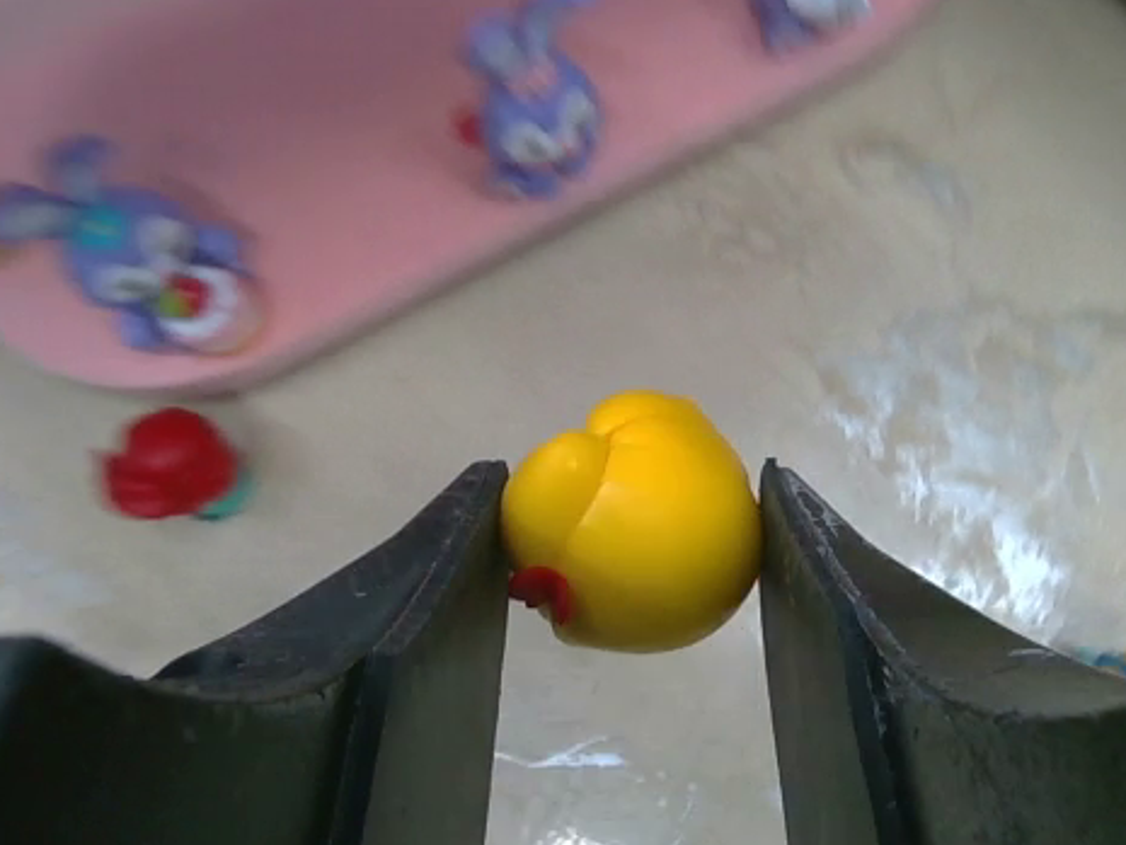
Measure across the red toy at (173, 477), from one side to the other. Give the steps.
Actual size ≈ 3.2 cm
Edges: (171, 407), (175, 516)
Size in the image = sqrt((175 - 171)^2 + (516 - 407)^2) = 109 px
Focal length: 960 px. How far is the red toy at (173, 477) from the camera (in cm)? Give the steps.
Distance from the camera = focal length * actual size / size in the image = 960 * 3.2 / 109 = 28.2 cm
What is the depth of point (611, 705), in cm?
29.7
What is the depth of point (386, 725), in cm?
7.0
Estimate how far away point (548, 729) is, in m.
0.296
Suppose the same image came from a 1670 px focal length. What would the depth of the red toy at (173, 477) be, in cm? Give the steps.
Distance from the camera = focal length * actual size / size in the image = 1670 * 3.2 / 109 = 49.0 cm
